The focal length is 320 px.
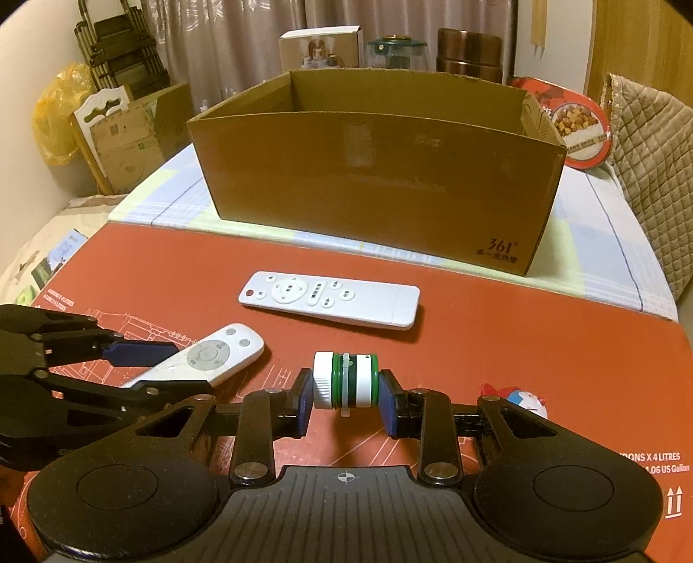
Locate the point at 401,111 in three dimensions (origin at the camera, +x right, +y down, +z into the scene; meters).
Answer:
(0.075, -0.252, 0.379)

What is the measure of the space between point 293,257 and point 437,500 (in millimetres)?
276

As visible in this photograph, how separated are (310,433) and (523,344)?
0.17 m

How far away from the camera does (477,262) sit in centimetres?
27.4

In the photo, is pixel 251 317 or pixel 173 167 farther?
pixel 173 167

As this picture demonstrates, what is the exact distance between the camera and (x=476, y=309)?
0.25 metres

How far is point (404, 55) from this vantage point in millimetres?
412

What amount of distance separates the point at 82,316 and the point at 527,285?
0.36 meters

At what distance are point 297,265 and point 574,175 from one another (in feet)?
1.48

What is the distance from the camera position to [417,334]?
0.24 meters

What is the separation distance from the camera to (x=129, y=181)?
1055mm

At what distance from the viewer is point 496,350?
0.728 feet

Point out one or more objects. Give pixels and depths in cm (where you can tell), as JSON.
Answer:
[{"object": "small white-and-green spool", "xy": [345, 381], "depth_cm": 14.0}, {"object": "round tin", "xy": [576, 130], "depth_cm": 36.9}, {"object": "open cardboard box", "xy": [377, 182], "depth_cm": 24.9}, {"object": "quilted cushion", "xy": [650, 173]}, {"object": "longer white remote", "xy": [329, 299], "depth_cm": 24.4}]

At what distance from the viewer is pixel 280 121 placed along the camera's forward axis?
23.1 centimetres

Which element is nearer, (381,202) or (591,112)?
(381,202)

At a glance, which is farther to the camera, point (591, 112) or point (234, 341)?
point (591, 112)

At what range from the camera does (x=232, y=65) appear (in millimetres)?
1263

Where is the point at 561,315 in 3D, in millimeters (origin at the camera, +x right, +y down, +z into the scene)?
(187, 13, 235)
